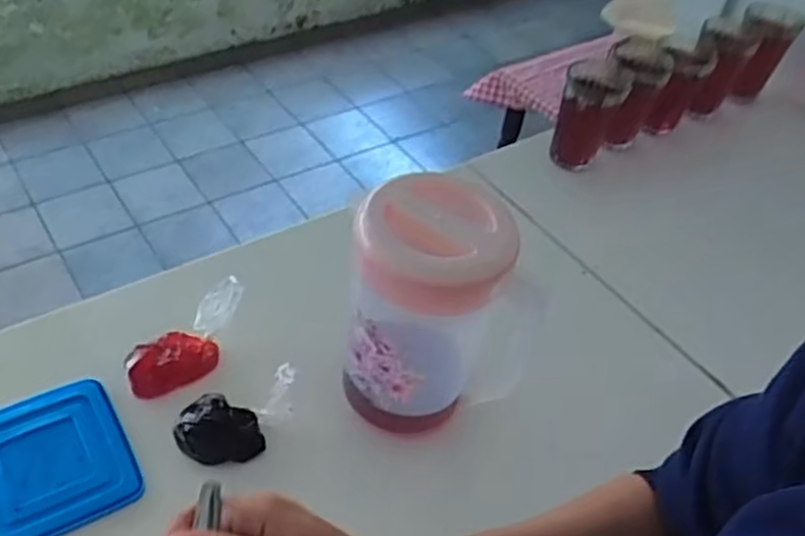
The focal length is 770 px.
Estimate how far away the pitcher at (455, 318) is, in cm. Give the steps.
Endpoints: (422, 171), (422, 433)
Actual size ≈ 22.5 cm
Size in the image = 433 - 171 = 262 px
Depth = focal length · actual size / size in the image = 770 · 22.5 / 262 = 66.1 cm
